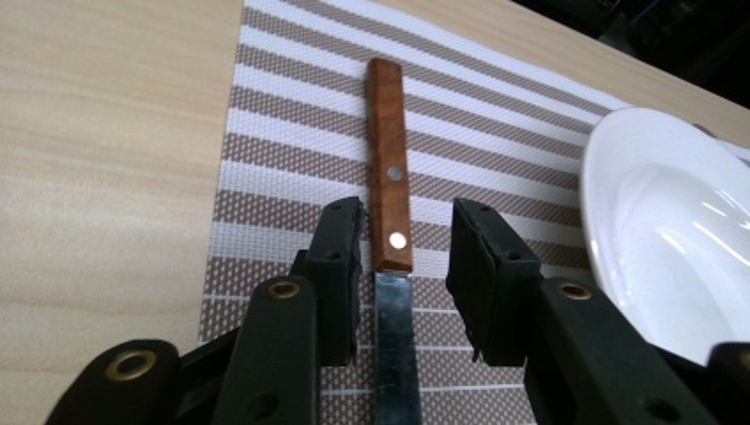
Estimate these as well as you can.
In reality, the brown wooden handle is 1.3 centimeters wide.
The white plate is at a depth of 20.3 centimeters.
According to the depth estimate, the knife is 9.6 centimeters from the camera.
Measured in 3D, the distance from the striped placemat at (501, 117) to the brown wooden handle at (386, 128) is 8.4 centimeters.
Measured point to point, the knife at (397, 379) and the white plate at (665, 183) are 19.3 centimeters apart.
